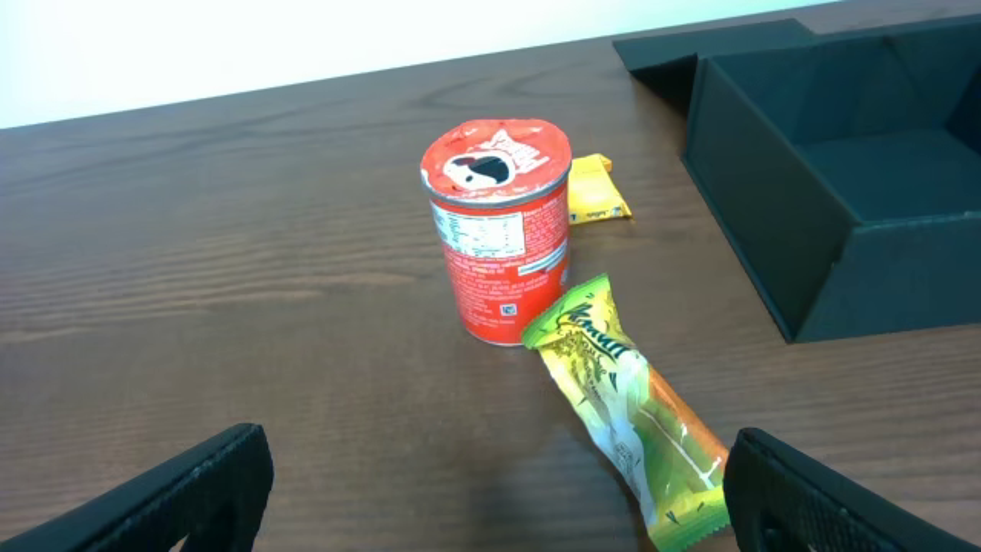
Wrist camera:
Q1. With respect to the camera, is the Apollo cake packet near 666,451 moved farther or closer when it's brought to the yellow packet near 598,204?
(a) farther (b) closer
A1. (a)

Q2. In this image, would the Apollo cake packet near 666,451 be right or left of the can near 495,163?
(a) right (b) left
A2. (a)

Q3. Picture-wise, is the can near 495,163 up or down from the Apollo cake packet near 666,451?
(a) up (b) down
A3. (a)

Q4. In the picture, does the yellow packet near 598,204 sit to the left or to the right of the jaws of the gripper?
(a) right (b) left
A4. (a)

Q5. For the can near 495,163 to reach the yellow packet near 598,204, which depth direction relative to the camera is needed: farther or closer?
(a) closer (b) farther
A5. (b)

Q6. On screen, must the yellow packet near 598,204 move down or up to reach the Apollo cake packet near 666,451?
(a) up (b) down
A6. (b)

